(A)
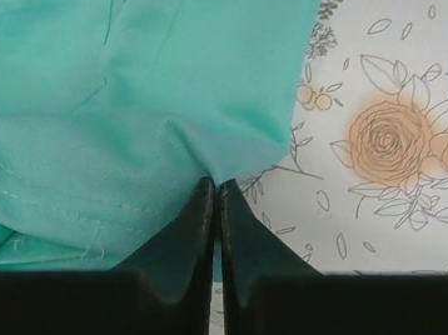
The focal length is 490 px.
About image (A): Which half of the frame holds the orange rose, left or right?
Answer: right
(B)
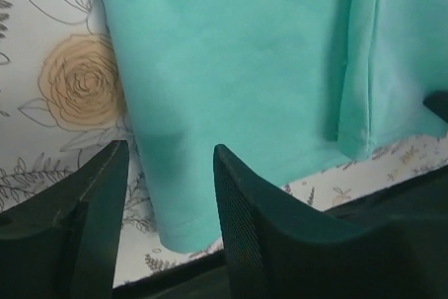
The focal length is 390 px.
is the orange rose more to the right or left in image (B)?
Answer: left
